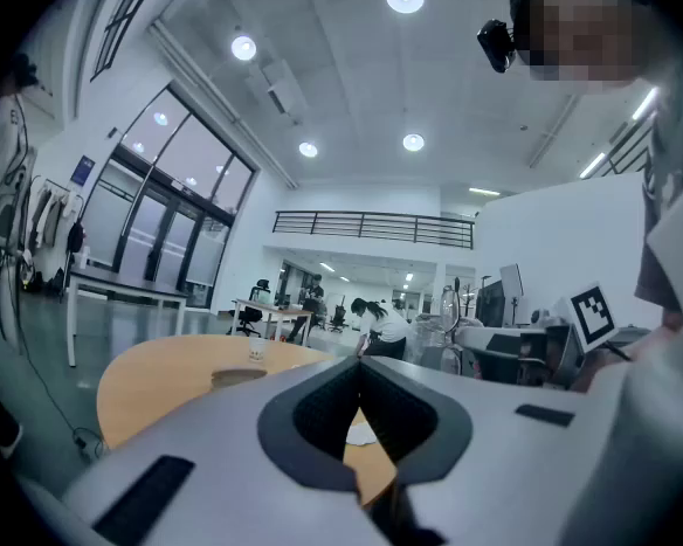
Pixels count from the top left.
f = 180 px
Of the case at <237, 377> and the surface at <235, 241>, which lies nearer to the camera?

The case at <237, 377>

Need the farther of the surface at <232, 273> and the surface at <358, 173> from the camera.

The surface at <358, 173>

Which is nearer to the camera, would you say: the surface at <206, 330> or the surface at <434, 168>?

The surface at <206, 330>

Ranking the surface at <282, 160> and the surface at <237, 197> by distance from the camera, which comes out farther?

The surface at <282, 160>

What is the true 3D distance from the case at <237, 377> to the surface at <237, 197>? Give it in cm. Round it. Say it as you would aloud.

Five hundred forty-two centimetres

